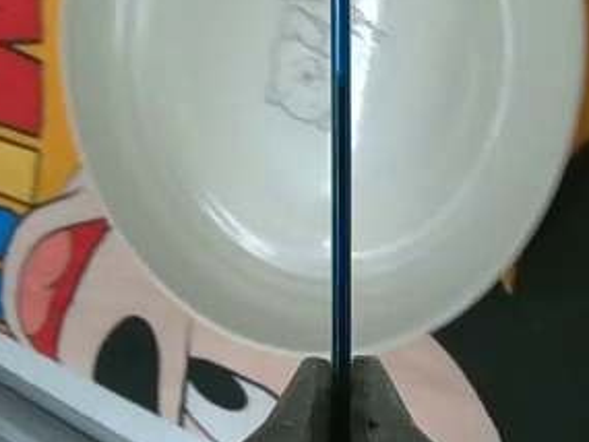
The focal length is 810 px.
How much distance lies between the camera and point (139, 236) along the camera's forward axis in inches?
12.37

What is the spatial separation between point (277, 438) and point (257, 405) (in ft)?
0.725

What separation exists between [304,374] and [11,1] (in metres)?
0.291

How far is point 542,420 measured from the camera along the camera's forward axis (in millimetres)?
251

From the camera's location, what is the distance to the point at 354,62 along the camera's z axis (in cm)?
27.0

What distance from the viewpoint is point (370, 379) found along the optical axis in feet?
0.418

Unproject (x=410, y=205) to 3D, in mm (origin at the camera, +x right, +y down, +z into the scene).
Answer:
(38, -5, 264)

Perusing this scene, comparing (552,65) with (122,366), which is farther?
(122,366)

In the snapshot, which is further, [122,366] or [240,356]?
[122,366]

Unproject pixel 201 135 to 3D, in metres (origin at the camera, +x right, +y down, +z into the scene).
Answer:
(-0.035, -0.032, 0.313)

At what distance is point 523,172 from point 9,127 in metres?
0.249

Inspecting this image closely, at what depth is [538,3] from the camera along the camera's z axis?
0.220m

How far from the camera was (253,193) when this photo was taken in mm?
304

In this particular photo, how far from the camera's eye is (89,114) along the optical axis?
319mm

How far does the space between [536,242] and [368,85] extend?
75mm

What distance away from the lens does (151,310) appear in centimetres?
34.5

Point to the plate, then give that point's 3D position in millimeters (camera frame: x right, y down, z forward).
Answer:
(199, 67), at (-35, -57, 307)

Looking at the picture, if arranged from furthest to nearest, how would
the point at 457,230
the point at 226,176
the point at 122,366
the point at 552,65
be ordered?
1. the point at 122,366
2. the point at 226,176
3. the point at 457,230
4. the point at 552,65

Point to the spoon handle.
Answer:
(339, 5)
